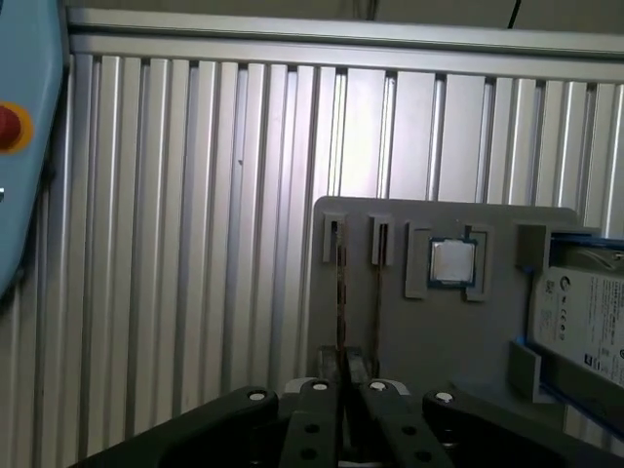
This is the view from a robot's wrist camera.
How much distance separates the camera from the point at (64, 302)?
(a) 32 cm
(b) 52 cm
(a) 32 cm
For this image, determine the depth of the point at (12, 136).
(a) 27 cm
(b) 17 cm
(a) 27 cm
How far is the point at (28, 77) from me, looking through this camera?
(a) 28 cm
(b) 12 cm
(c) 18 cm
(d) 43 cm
(a) 28 cm
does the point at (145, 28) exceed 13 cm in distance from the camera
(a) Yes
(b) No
(a) Yes
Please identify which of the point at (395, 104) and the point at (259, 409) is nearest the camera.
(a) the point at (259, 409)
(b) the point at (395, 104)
(a) the point at (259, 409)
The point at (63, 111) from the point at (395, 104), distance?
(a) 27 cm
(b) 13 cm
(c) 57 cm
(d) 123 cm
(a) 27 cm
